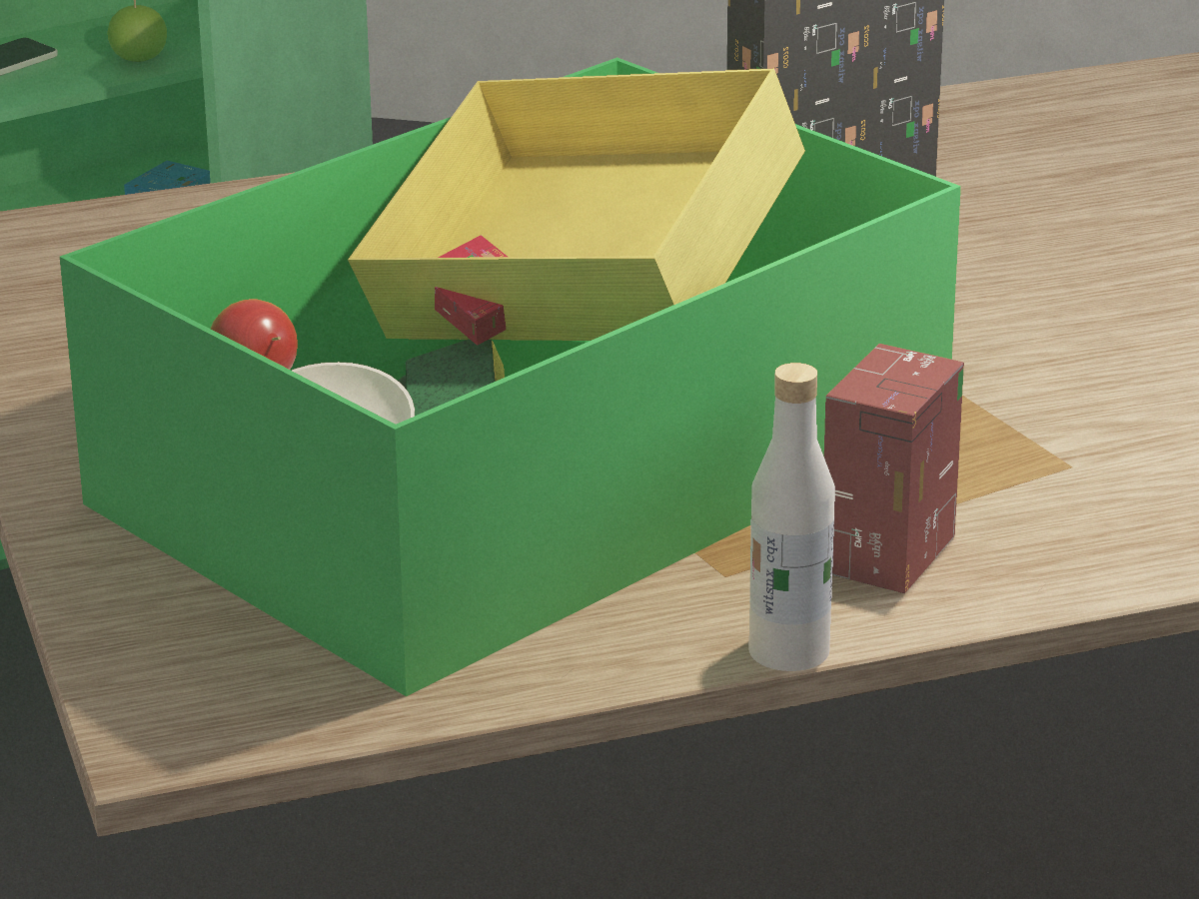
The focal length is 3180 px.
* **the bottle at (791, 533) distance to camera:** 7.5 feet
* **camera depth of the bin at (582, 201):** 8.7 feet
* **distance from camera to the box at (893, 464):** 7.8 feet
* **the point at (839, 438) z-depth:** 7.9 feet
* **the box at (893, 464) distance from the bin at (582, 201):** 1.3 feet
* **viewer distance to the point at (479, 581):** 7.6 feet
